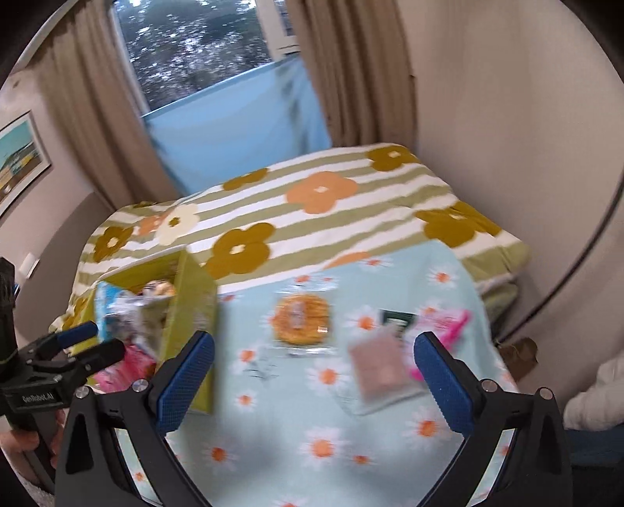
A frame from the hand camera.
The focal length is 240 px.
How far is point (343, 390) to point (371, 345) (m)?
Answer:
Point (343, 390) and point (371, 345) are 0.074 m apart.
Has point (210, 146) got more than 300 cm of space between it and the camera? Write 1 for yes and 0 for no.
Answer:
0
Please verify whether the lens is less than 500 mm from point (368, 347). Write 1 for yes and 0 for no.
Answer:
1
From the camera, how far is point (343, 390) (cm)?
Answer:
Measured from the camera, point (343, 390) is 29.0 cm away.
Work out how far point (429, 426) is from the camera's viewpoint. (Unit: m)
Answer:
The z-distance from the camera to point (429, 426) is 0.226 m.
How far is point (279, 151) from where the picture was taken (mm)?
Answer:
From the lens, point (279, 151) is about 1412 mm away.
